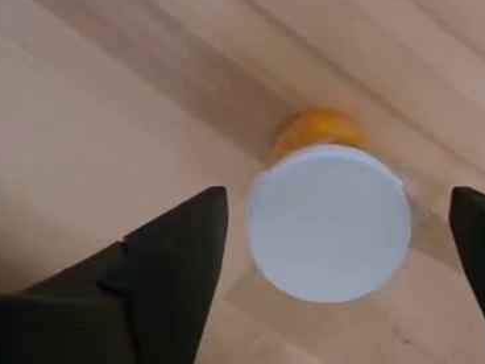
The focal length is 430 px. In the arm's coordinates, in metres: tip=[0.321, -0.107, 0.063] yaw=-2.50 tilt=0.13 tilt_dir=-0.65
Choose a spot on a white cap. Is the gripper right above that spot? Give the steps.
White cap: at (328, 223)
Spot straight below the gripper: (344, 192)
Gap right in the picture ≈ -0.004 m
Gap up in the picture ≈ -0.009 m
Picture right, in the arm's axes = (cos(yaw), sin(yaw)) = (cos(-2.50), sin(-2.50)) = (-0.801, -0.598)
Picture up, in the arm's axes = (-sin(yaw), cos(yaw)) = (0.598, -0.801)
Move = gap right * picture right + gap up * picture up = -0.004 * (-0.801, -0.598) + (-0.009) * (0.598, -0.801) = (-0.002, 0.010) m
Goal = tip + move = (0.321, -0.107) + (-0.002, 0.010) = (0.319, -0.097) m
Length of the move = sqrt((-0.002)^2 + 0.010^2) = 0.010 m
Lined up (within 0.02 m)? 0.010 < 0.02, so yes
